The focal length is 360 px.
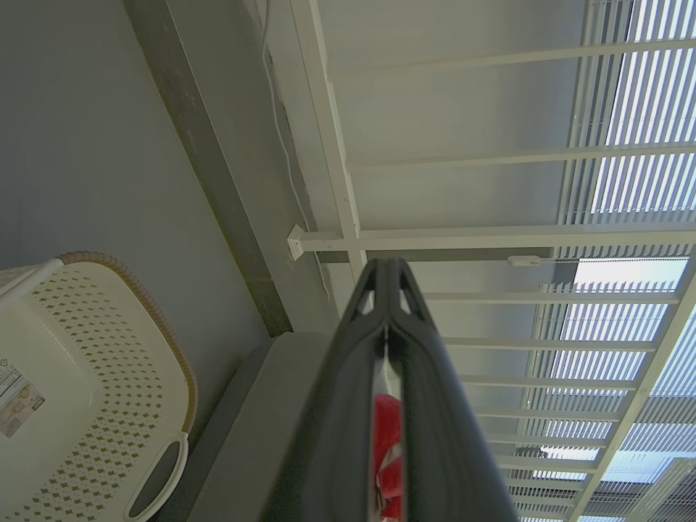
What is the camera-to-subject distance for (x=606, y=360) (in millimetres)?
1059

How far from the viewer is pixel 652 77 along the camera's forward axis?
640mm

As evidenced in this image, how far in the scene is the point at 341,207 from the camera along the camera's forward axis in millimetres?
857

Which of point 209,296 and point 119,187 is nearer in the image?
point 119,187

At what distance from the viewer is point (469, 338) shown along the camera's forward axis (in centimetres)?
110.4

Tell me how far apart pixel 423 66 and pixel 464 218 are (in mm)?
454

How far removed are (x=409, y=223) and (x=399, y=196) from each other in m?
0.10

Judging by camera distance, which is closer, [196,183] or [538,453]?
[196,183]

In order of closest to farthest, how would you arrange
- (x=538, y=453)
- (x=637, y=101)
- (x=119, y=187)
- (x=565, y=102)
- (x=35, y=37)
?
(x=35, y=37) → (x=119, y=187) → (x=637, y=101) → (x=565, y=102) → (x=538, y=453)

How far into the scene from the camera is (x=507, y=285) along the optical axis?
1092mm

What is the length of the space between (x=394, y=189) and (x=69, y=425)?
2.939ft

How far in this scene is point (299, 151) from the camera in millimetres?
1028

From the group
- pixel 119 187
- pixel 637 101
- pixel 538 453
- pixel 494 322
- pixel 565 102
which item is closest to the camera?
pixel 119 187

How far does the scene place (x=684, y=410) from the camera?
1186mm

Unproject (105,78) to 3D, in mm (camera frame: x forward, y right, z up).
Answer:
(528, -362, 273)

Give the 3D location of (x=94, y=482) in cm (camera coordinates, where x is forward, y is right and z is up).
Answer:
(43.3, -30.2, -26.5)

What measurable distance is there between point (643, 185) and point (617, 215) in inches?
3.49

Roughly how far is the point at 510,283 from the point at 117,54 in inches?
43.30

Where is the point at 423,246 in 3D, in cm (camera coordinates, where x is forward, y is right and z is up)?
(88.2, 19.2, 3.9)

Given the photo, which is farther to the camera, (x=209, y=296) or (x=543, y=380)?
(x=543, y=380)

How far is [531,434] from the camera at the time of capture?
53.15 inches

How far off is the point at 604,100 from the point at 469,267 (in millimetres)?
573

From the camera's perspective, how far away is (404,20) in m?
0.81
